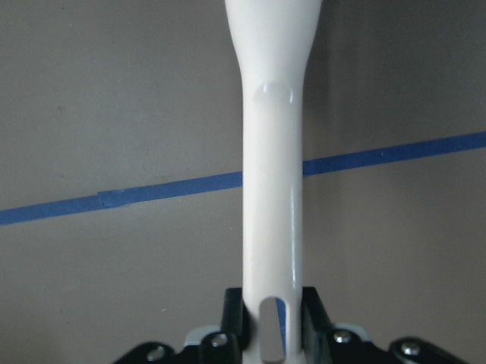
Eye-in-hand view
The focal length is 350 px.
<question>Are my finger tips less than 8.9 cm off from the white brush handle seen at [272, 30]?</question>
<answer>No.</answer>
